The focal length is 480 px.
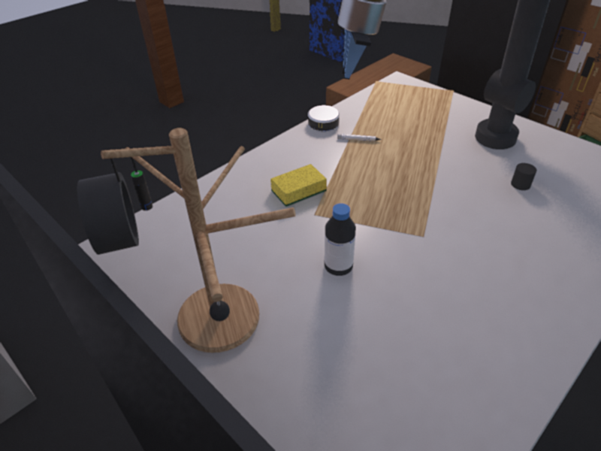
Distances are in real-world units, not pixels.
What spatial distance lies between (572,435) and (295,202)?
1.248 meters

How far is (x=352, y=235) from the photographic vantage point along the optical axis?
853 millimetres

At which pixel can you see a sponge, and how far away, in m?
(298, 185), 1.060 m

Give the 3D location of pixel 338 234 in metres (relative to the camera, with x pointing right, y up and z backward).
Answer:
(0.066, -0.016, -0.844)

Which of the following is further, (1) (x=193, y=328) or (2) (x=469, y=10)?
(2) (x=469, y=10)

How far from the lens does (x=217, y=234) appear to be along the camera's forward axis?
3.292 ft

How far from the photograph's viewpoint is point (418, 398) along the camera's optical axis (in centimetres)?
72.8

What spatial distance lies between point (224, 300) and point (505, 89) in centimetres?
80.0

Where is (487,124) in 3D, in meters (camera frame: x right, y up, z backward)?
(0.470, 0.254, -1.213)

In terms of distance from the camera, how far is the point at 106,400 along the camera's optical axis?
167.9cm

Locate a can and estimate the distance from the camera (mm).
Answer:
[323,118], 1270 mm

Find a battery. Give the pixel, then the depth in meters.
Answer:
(142, 190), 0.726 meters

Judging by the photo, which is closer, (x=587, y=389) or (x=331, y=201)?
(x=331, y=201)

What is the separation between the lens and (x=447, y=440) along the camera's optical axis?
682 mm

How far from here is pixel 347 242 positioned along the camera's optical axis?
855 mm

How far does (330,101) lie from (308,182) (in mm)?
1500

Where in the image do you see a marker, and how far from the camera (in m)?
[357, 137], 1.242 m

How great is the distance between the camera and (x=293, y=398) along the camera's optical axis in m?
0.733

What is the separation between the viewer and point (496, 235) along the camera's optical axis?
3.225ft

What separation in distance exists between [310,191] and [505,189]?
0.443 metres
